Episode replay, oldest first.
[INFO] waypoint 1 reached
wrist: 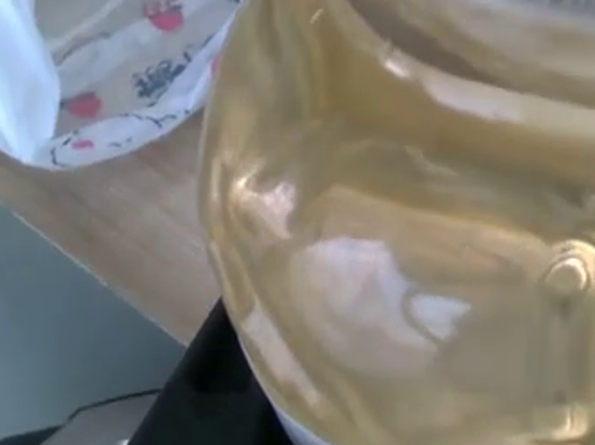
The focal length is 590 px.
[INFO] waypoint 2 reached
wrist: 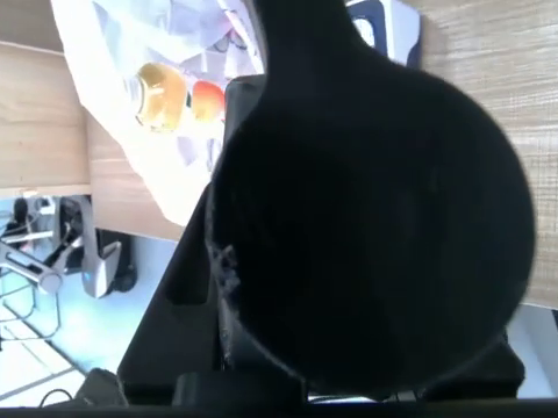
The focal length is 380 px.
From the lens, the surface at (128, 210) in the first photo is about 47 cm away.
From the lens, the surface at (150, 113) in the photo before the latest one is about 45 cm away.
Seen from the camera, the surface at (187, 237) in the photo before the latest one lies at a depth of 45 cm.
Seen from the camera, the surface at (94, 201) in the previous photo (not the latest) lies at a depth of 47 cm.
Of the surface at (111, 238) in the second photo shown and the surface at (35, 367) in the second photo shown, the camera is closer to the surface at (111, 238) in the second photo shown.
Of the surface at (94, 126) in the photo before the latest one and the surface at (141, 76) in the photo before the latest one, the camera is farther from the surface at (141, 76) in the photo before the latest one.
